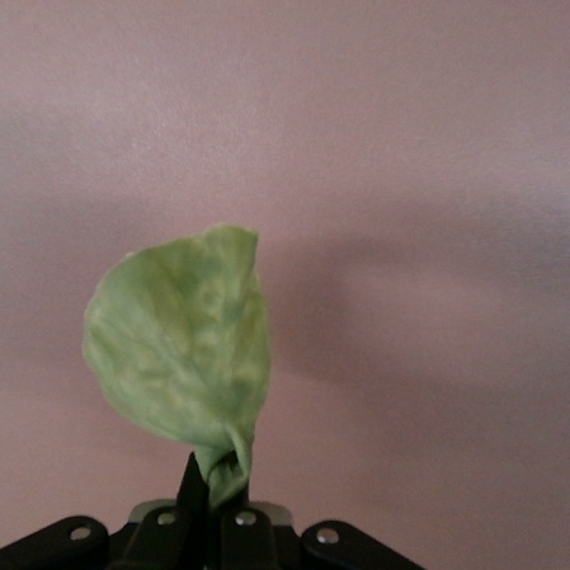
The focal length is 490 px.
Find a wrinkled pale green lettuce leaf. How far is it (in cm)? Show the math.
Location: (183, 349)
Opposite edges: (100, 383), (270, 359)
Span in pixels = √((270 - 100)² + (383 - 359)²) = 172 px
True span ≈ 4.9 cm
Depth = focal length · true span / span in pixels = 490 · 4.9 / 172 = 14.0 cm
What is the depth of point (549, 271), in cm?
22.7
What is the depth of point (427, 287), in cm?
23.5
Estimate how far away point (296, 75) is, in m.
0.218
